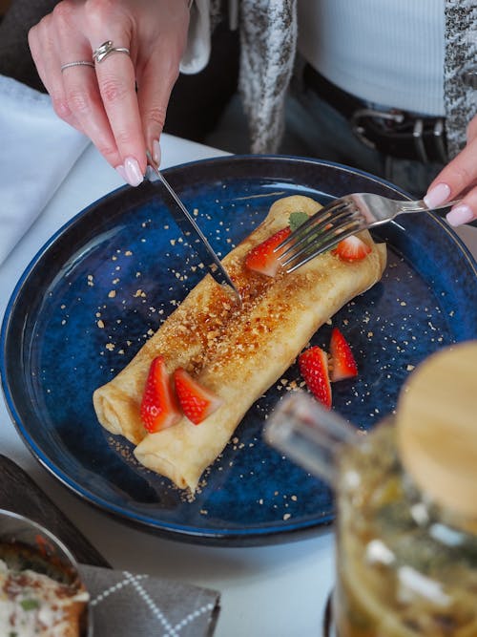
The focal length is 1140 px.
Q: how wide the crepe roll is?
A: 6.0cm
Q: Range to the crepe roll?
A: 56.2cm
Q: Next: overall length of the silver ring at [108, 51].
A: 1.8cm
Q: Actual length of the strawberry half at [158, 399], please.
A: 3.4cm
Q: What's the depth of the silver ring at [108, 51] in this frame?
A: 57.0cm
